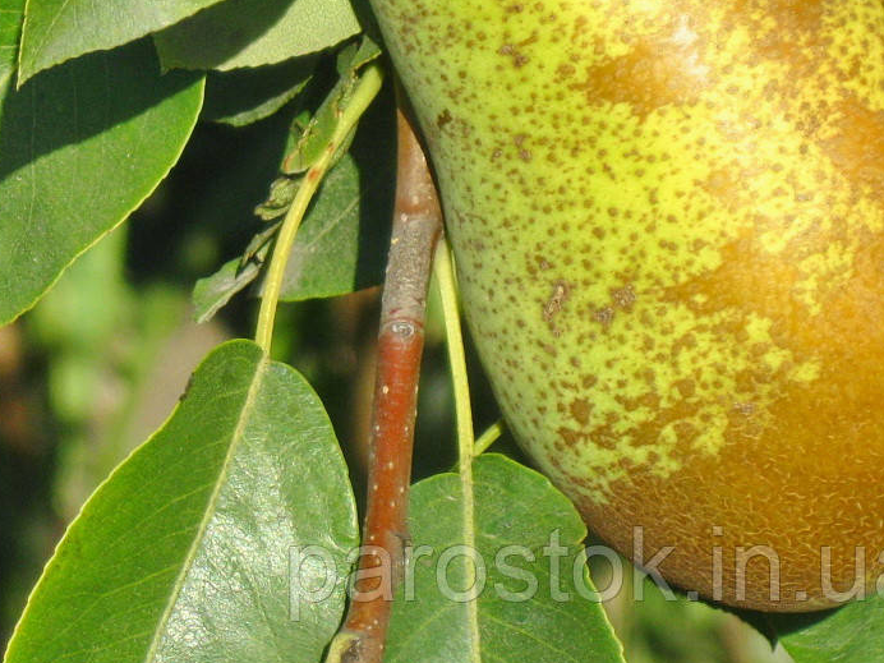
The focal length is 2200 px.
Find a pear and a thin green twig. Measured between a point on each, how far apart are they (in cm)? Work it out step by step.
Pear: at (710, 151), depth ≈ 23.6 cm
Thin green twig: at (308, 194), depth ≈ 27.4 cm
Offset across the image ≈ 4.9 cm
Depth offset = 27.4 - 23.6 = 3.8 cm
Distance = sqrt(offset across the image^2 + depth offset^2) = sqrt(4.9^2 + 3.8^2) = 6.2 cm
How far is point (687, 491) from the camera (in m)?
0.25
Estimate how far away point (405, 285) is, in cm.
26.4
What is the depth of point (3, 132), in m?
0.26
